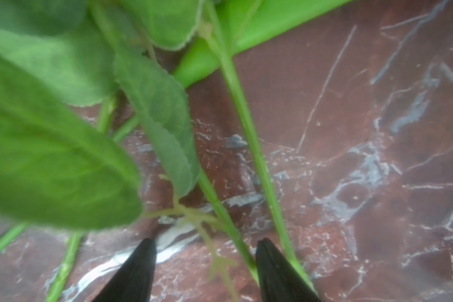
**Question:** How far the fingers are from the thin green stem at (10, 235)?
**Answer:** 9.8 centimeters.

